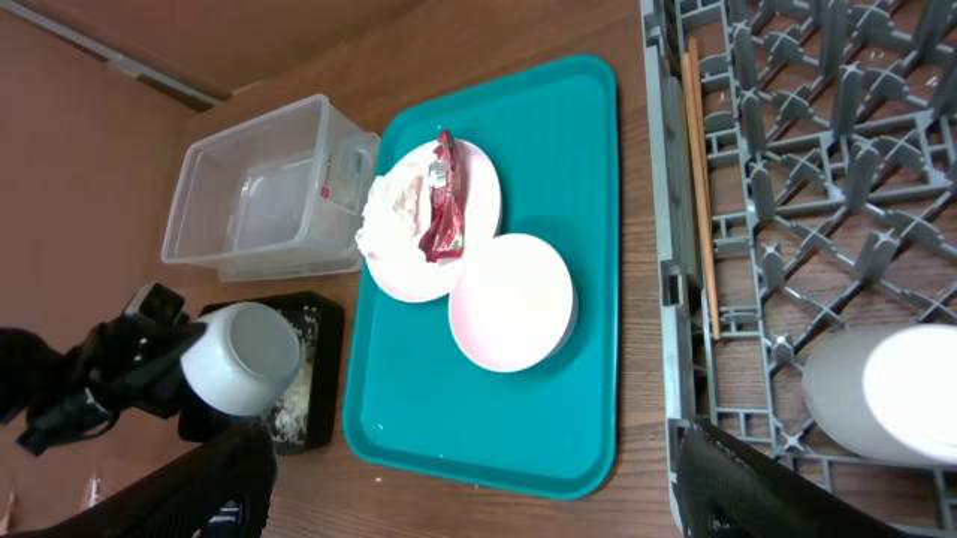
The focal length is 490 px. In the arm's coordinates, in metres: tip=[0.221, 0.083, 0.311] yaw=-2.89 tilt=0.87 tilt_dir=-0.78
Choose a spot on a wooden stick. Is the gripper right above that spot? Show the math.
Wooden stick: pixel (696, 132)
Going straight down, the gripper lands at: (701, 422)
Error right in the image ≈ 0.025 m
Error up in the image ≈ 0.222 m
Image right, in the arm's axes = (cos(yaw), sin(yaw)) = (cos(-2.89), sin(-2.89)) = (-0.969, -0.249)
Image up, in the arm's axes = (-sin(yaw), cos(yaw)) = (0.249, -0.969)
Move = error right · image right + error up · image up = 0.025 · (-0.969, -0.249) + 0.222 · (0.249, -0.969) = (0.031, -0.221) m
Target = tip + move = (0.221, 0.083) + (0.031, -0.221) = (0.252, -0.138) m
Distance to move = √(0.031² + (-0.221)²) = 0.223 m
Lined up (within 0.02 m)? 0.223 ≥ 0.02, so no
